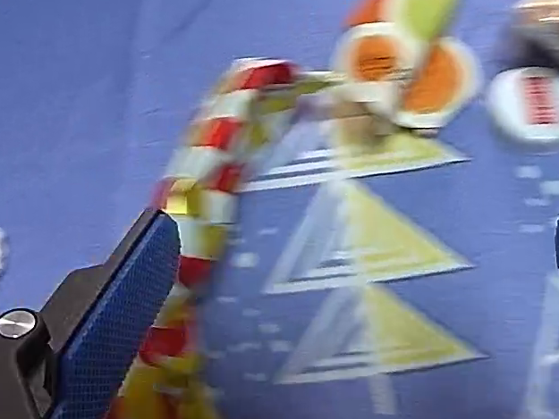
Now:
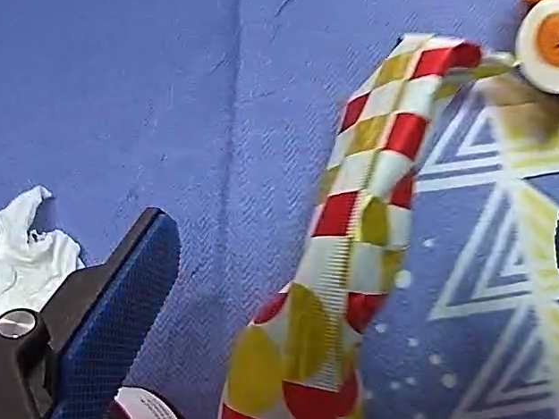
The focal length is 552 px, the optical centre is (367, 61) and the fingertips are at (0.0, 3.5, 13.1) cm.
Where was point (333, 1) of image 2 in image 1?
[212, 32]
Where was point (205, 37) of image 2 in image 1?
[107, 66]
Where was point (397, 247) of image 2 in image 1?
[215, 224]
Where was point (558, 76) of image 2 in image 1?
[364, 89]
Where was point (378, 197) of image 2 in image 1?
[196, 183]
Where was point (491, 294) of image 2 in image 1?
[315, 275]
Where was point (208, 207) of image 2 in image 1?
[101, 203]
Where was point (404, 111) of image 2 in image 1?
[216, 116]
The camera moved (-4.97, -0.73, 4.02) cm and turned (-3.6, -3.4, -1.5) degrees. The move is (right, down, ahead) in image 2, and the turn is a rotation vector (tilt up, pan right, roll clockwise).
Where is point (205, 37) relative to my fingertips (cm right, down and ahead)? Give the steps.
Same point in image 1: (107, 66)
Lens distortion: too large to triangulate
Estimated depth ≈ 23.8 cm
Right of the camera ≈ -7.2 cm
Down from the camera ≈ -1.1 cm
Offset = (right, down, depth) − fingertips = (-7.2, -1.1, 23.8) − (0.0, 3.5, 13.1) = (-7.2, -4.6, 10.7) cm
Between the fingers? no
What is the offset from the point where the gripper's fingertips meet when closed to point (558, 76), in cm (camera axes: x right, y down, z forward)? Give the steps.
Same point in image 1: (364, 89)
Lens distortion: small
Corrected for the turn = (364, 89) rotated by (3.6, 3.4, 1.5) degrees = (396, 55)
Parallax in x = 396 − 558 = -162 px
Pixels from centre = 396 − 367 = 29 px
Depth = (focal length × move right − pixels from centre × move ahead) / parallax = (552 × (-4.97) − 29 × 4.02) / (-162) = (-2743.44 − 116.58) / (-162) = -2860.02 / (-162) = 17.7 cm
Right of the camera ≈ 6.4 cm
Down from the camera ≈ 0.5 cm
Offset = (right, down, depth) − fingertips = (6.4, 0.5, 17.7) − (0.0, 3.5, 13.1) = (6.4, -3.0, 4.6) cm
Between the fingers? no
